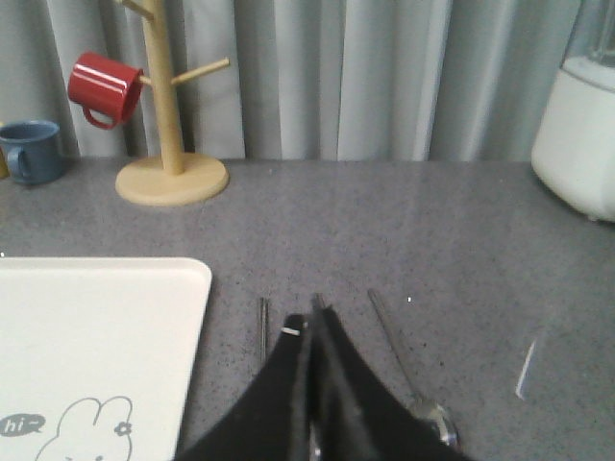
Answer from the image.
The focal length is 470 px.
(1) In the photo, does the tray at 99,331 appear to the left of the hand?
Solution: Yes
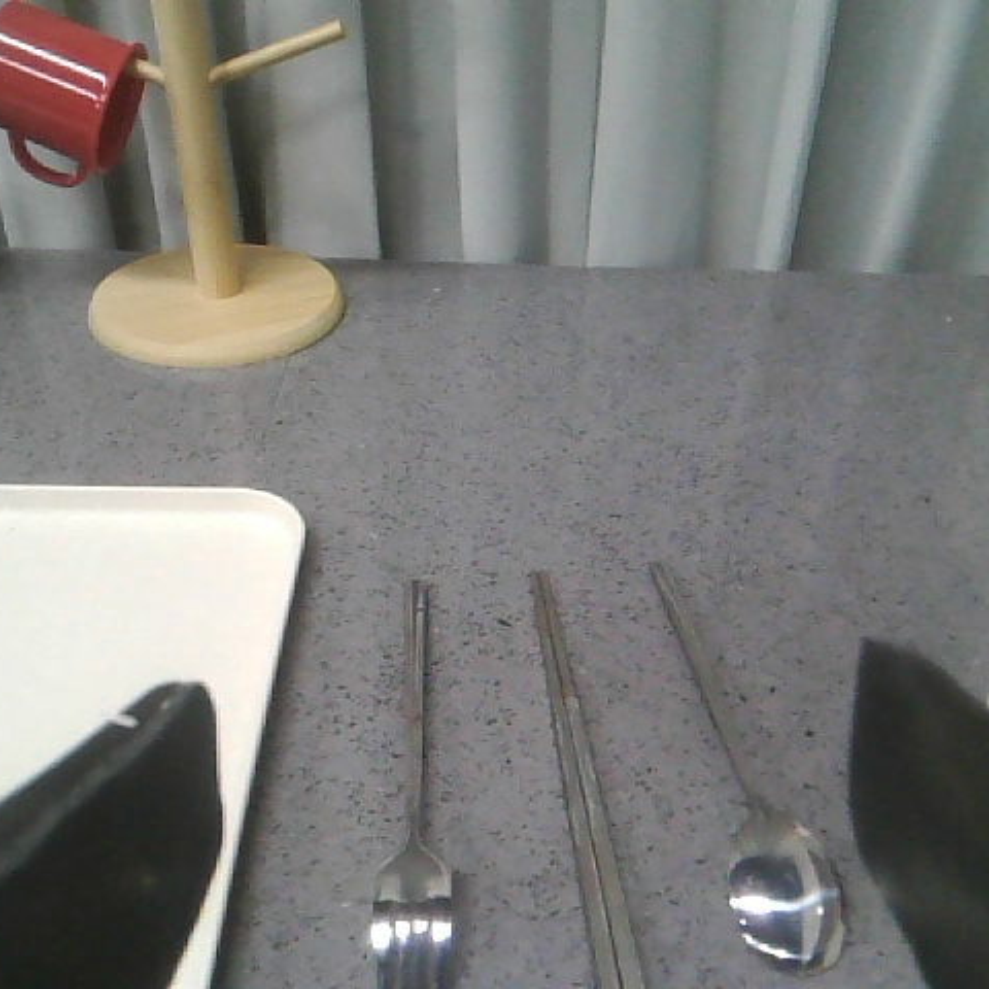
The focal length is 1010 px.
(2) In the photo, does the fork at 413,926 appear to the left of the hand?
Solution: Yes
